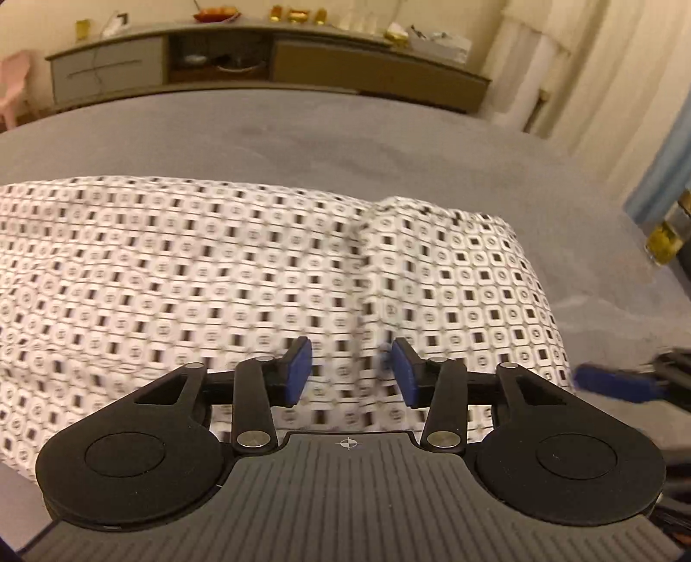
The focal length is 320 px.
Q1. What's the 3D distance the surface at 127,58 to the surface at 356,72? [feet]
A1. 3.6 feet

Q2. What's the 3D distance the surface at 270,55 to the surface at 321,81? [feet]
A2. 0.9 feet

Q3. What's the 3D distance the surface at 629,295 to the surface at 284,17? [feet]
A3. 6.0 feet

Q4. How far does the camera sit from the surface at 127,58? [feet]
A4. 3.0 feet

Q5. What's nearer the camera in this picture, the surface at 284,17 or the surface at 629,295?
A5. the surface at 629,295

